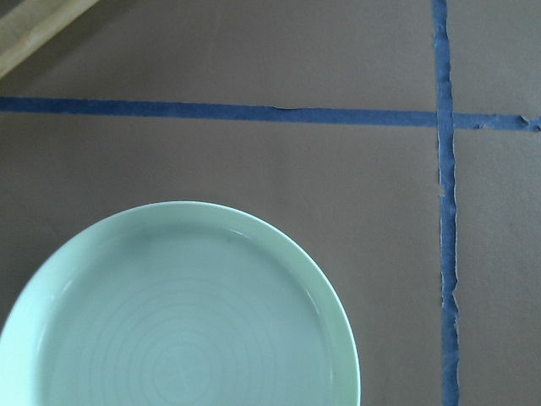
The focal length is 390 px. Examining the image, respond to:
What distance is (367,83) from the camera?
24.1 centimetres

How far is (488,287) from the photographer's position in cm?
22.3

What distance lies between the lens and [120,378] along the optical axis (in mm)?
208

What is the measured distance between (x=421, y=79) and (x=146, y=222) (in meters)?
0.184

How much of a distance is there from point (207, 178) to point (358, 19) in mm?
138

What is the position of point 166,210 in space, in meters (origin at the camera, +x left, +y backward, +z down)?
(0.056, -0.211, 0.003)

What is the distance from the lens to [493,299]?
22.2 centimetres

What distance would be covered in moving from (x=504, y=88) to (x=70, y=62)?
0.268m

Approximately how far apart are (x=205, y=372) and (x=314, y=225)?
100 mm

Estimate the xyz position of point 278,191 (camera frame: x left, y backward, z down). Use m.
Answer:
(-0.004, -0.231, -0.008)

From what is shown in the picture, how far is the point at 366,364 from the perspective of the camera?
21.6 cm

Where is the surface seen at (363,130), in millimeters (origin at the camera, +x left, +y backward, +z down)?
(-56, -236, -45)

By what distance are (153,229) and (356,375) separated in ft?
0.431

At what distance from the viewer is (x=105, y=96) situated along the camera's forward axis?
0.786 feet

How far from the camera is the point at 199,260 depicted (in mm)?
217

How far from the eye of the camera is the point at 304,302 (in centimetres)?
21.3

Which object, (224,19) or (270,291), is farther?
(224,19)

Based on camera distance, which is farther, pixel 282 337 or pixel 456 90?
pixel 456 90

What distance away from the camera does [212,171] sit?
0.233m

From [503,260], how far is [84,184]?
0.811 ft
